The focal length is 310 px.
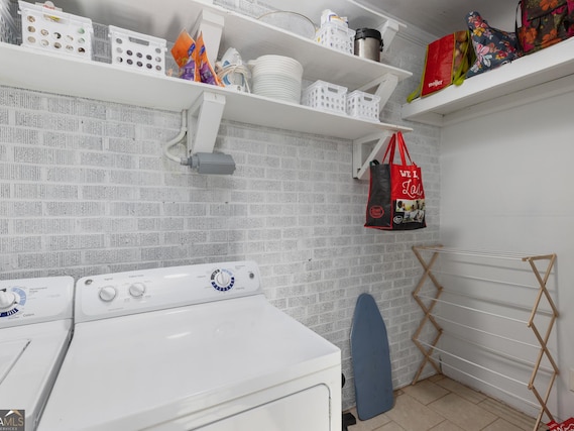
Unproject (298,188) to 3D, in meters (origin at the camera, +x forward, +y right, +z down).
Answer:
(1.88, 0.07, -0.17)

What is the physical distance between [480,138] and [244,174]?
6.00ft

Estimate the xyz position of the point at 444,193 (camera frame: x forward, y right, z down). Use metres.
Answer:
(2.56, 1.31, -0.18)

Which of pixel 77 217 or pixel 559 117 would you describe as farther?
pixel 559 117

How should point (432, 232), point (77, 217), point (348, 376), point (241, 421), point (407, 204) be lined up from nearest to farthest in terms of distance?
point (241, 421) < point (77, 217) < point (407, 204) < point (348, 376) < point (432, 232)

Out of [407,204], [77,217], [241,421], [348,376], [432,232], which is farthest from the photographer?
[432,232]

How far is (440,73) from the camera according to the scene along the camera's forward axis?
6.96 feet

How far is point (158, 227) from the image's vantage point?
1474 mm

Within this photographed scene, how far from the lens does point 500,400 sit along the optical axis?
7.12ft

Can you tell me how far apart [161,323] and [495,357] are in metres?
2.33

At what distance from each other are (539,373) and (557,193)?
1.17 metres

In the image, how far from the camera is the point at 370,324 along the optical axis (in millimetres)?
2125

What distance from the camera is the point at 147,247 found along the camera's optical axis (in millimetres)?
1447

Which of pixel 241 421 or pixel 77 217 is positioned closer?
pixel 241 421

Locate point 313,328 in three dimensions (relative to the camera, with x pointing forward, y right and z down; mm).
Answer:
(1930, 164, 712)

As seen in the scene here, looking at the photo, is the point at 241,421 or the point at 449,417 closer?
the point at 241,421

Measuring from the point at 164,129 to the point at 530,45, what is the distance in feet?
6.51

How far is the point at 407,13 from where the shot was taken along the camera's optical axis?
209 centimetres

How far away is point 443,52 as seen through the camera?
211 centimetres

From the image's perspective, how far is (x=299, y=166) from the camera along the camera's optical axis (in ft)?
6.19

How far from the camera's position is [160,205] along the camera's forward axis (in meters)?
1.48

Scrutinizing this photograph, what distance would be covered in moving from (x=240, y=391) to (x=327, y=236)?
4.41ft

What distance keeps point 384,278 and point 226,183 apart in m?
1.38
